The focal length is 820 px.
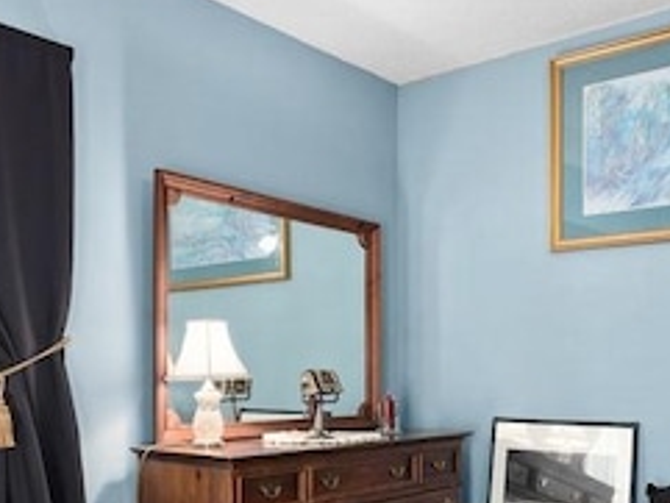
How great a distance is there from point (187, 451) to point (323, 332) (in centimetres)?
115

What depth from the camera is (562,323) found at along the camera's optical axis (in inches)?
140

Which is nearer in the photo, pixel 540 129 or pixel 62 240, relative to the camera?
pixel 62 240

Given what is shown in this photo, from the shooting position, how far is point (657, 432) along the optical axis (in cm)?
323

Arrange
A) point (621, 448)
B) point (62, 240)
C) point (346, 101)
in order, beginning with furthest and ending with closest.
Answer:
point (346, 101) > point (621, 448) > point (62, 240)

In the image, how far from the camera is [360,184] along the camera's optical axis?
13.1ft

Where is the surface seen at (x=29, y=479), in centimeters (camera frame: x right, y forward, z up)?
(-92, 241, -69)

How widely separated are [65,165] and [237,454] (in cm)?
109

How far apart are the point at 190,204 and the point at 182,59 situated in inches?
21.6

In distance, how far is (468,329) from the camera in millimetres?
3864

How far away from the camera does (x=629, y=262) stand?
134 inches

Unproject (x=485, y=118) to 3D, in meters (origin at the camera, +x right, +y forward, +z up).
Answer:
(0.71, 3.97, 0.60)

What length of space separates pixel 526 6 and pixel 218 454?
219 centimetres

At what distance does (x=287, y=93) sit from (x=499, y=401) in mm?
1668

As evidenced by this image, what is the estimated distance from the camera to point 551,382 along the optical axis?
140 inches

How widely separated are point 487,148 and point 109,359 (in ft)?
6.71

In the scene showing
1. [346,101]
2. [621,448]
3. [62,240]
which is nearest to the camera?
[62,240]

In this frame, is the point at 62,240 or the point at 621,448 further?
the point at 621,448

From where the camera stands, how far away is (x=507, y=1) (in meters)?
3.43

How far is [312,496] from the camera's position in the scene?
8.86 ft

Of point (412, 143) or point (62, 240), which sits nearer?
point (62, 240)

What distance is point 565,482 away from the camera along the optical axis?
11.2 feet

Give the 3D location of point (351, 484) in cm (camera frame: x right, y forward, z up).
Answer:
(6, 287, -85)
